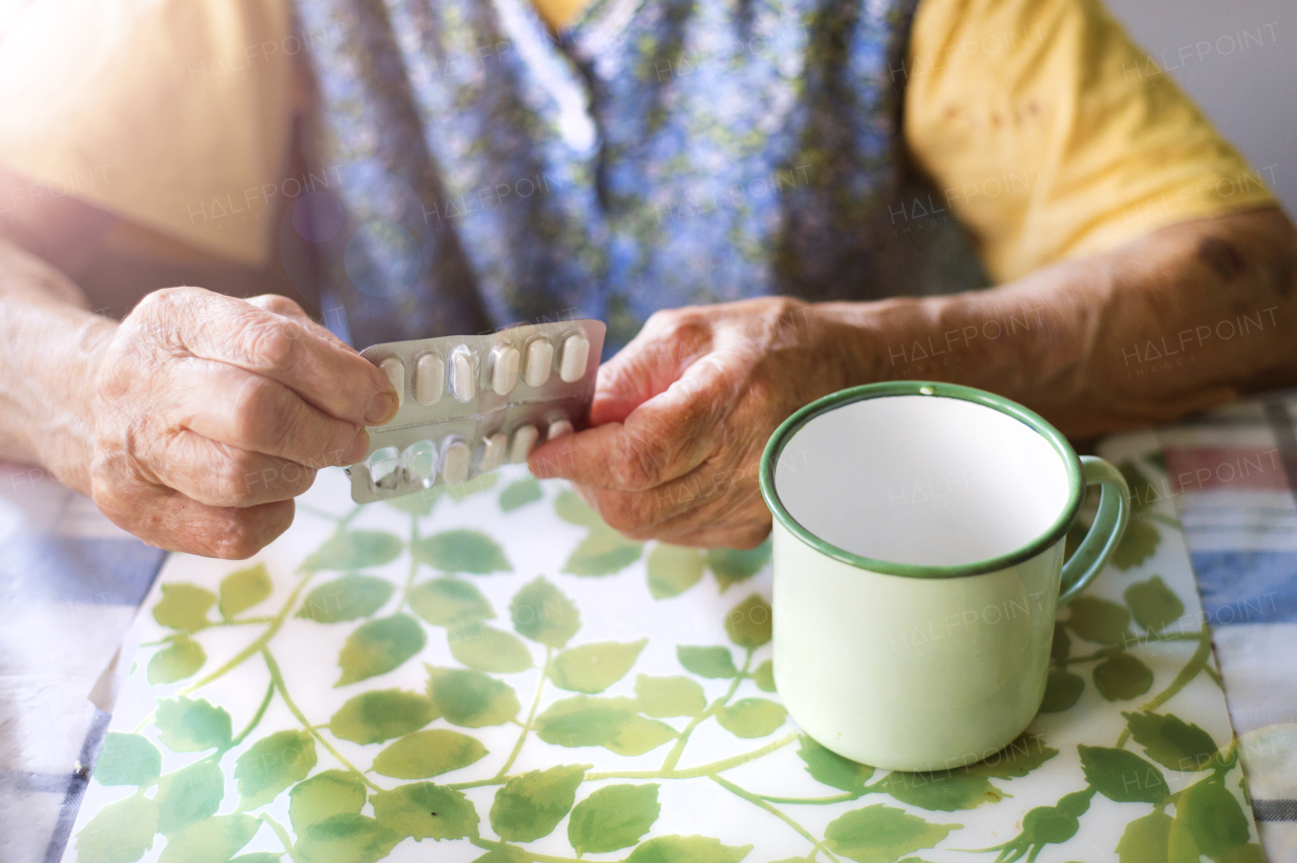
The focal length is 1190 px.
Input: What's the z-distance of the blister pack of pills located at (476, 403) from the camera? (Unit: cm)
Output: 35.1 cm.
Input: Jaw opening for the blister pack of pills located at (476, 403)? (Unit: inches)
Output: 1.6 in.
